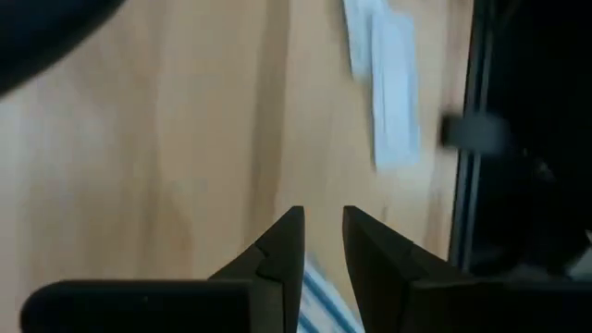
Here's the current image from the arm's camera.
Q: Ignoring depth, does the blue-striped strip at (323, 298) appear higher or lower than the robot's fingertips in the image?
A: The blue-striped strip at (323, 298) is lower in the image.
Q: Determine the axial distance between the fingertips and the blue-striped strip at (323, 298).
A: Moving straight along its axis, the tool tip reaches the level of the blue-striped strip at (323, 298) after 4.0 centimeters.
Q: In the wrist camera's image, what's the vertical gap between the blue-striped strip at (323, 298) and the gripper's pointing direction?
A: The TCP, moving up or down in the tool frame to center on the blue-striped strip at (323, 298), needs to go 7.3 centimeters down.
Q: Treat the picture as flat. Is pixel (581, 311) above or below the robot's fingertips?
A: Pixel (581, 311) appears below the robot's fingertips in the picture.
